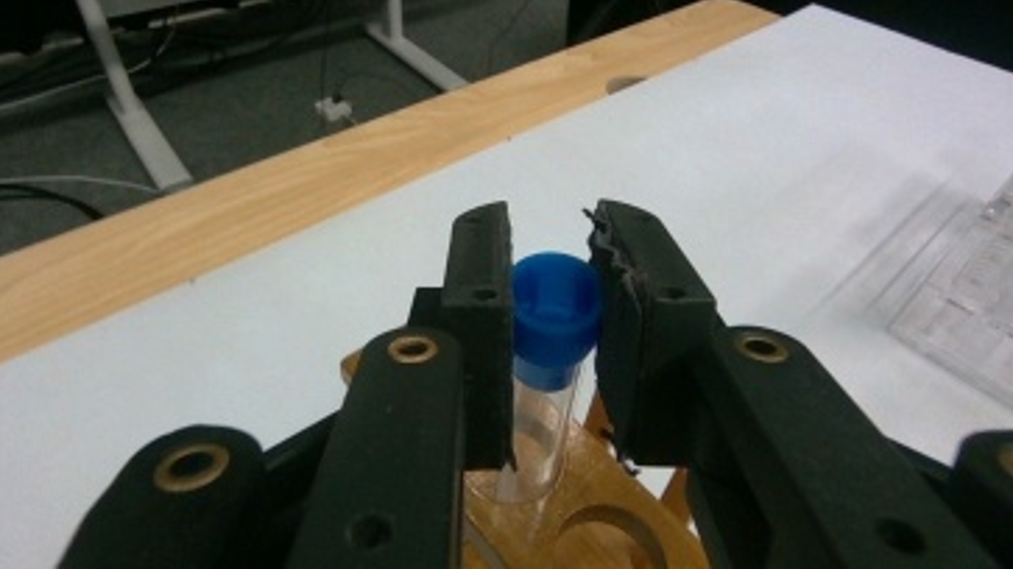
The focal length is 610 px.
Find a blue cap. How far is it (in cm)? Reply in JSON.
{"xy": [556, 285], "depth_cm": 9.3}
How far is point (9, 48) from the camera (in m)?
1.674
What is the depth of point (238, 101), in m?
1.592
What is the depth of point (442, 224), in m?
0.323
